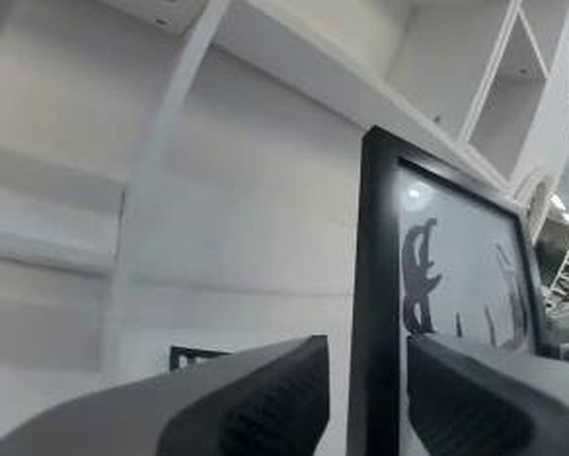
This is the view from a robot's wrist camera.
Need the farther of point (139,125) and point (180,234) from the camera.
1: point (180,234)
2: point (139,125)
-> 1
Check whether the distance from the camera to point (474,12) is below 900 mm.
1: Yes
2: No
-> 1
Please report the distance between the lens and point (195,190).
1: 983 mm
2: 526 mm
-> 2
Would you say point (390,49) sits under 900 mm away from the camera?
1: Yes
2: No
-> 1
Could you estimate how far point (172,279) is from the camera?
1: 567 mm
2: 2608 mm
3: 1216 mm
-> 1
